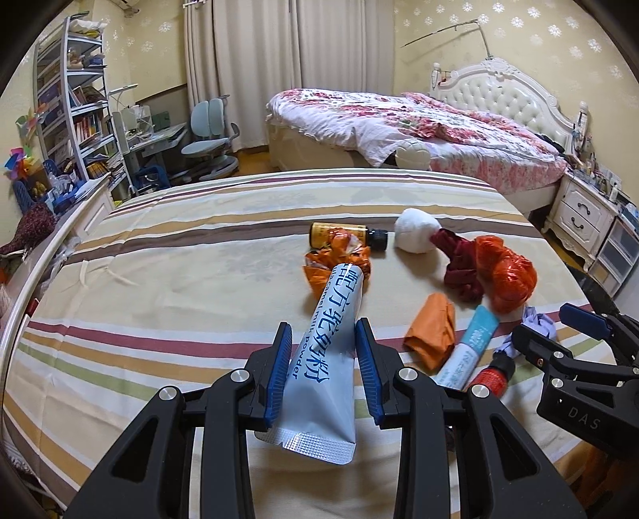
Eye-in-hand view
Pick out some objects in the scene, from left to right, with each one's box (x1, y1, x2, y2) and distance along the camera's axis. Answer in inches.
- blue office chair: [172, 95, 240, 183]; 71.2 in
- orange plastic wrapper: [303, 228, 371, 299]; 6.8 in
- white cloth ball: [395, 208, 441, 254]; 7.8 in
- orange cloth: [404, 293, 455, 371]; 5.5 in
- dark red cloth: [431, 228, 484, 302]; 6.6 in
- teal and white tube: [434, 305, 499, 390]; 4.8 in
- orange plastic wrapper: [475, 235, 538, 313]; 5.6 in

